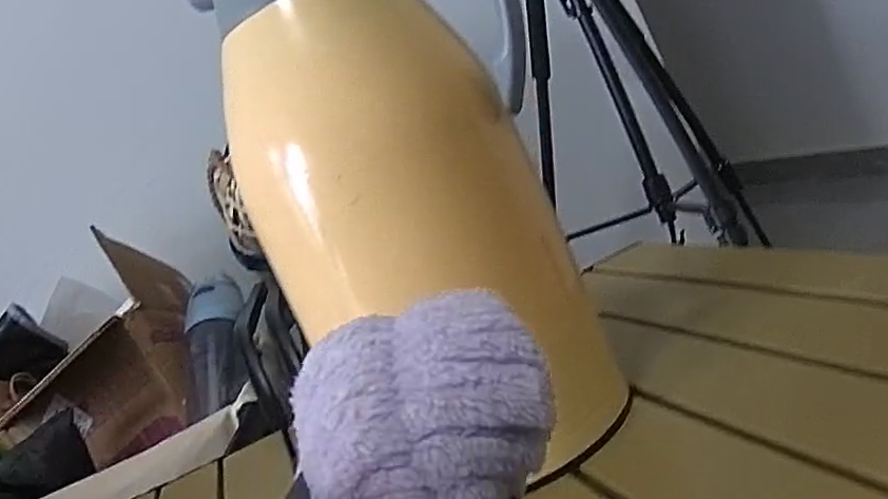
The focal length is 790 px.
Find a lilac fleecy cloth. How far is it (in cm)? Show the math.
Location: (426, 409)
Edge pixels: (311, 493), (521, 491)
Apparent size = √((521 - 311)² + (493 - 491)²) = 210 px
Actual size ≈ 3.4 cm
Distance from the camera = focal length · actual size / apparent size = 790 · 3.4 / 210 = 12.8 cm
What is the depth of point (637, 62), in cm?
91.9
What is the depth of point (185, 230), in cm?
117.2
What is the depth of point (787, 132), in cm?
242.1
